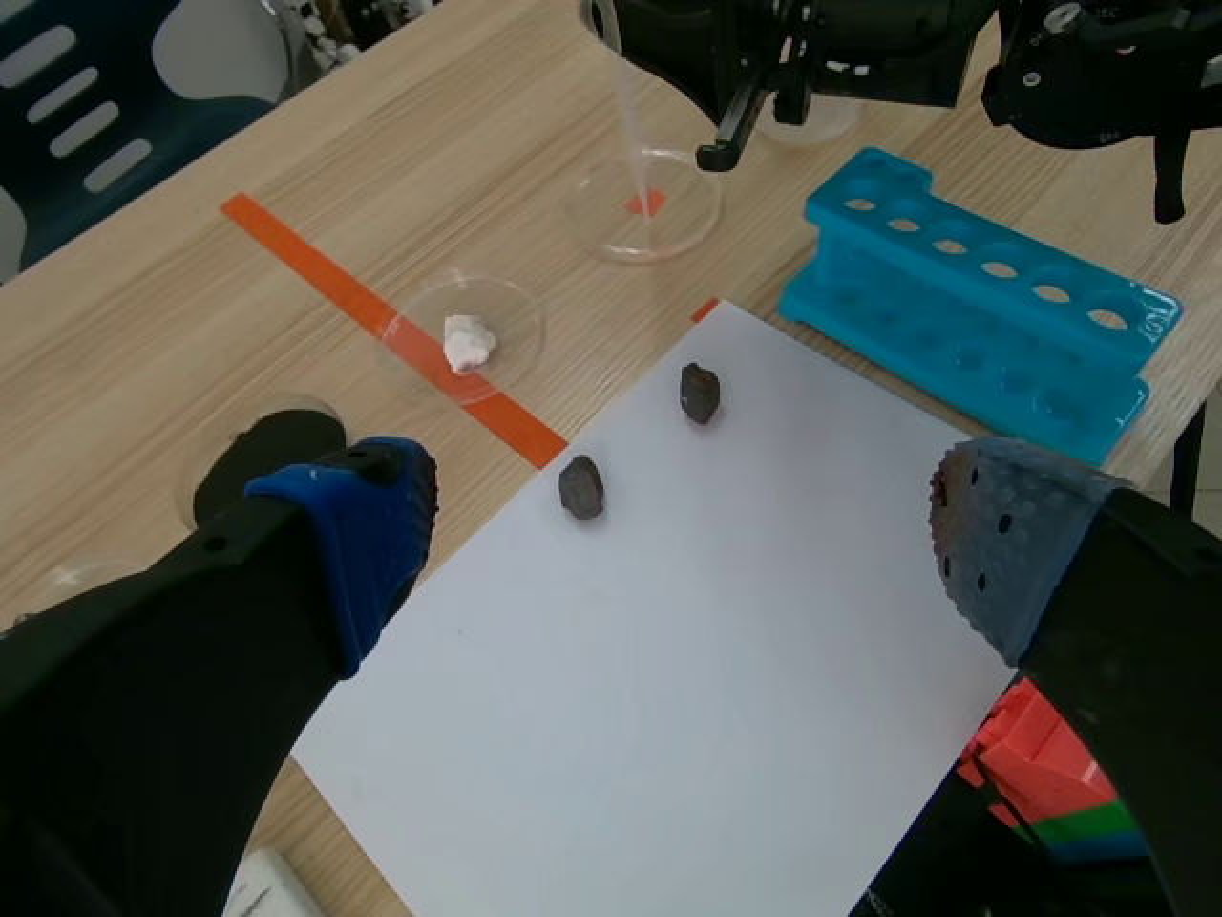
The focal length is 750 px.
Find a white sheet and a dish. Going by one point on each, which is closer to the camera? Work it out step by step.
White sheet: at (726, 669), depth ≈ 30.1 cm
Dish: at (594, 226), depth ≈ 44.4 cm
Compare the depths: 30.1 < 44.4
Answer: white sheet
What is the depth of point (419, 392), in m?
0.397
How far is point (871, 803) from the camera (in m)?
0.270
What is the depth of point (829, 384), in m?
0.366
